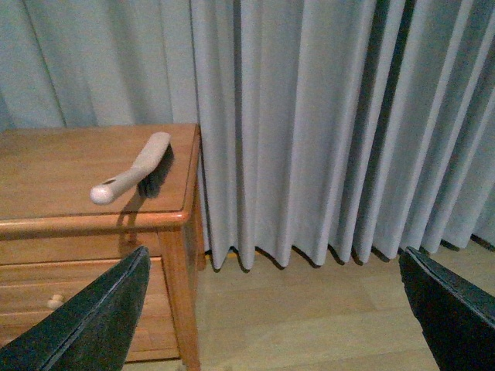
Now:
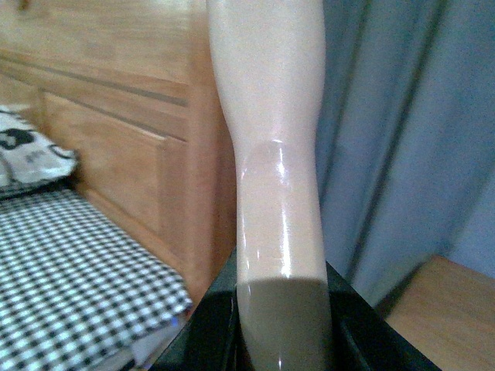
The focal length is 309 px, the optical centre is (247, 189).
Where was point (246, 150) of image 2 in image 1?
moved
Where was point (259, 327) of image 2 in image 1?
moved
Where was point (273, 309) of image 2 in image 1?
moved
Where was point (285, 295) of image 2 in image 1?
moved
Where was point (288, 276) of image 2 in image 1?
moved
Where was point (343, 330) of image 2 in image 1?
on the gripper
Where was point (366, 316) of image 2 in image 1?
on the gripper
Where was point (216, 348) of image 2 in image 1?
on the gripper
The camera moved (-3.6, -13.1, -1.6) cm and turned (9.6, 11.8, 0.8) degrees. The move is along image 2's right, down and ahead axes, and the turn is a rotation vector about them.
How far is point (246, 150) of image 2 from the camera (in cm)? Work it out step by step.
In image 1: it moved, so can't triangulate
Estimated depth ≈ 8.5 cm
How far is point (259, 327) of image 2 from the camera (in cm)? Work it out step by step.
In image 1: it moved, so can't triangulate
Estimated depth ≈ 6.8 cm
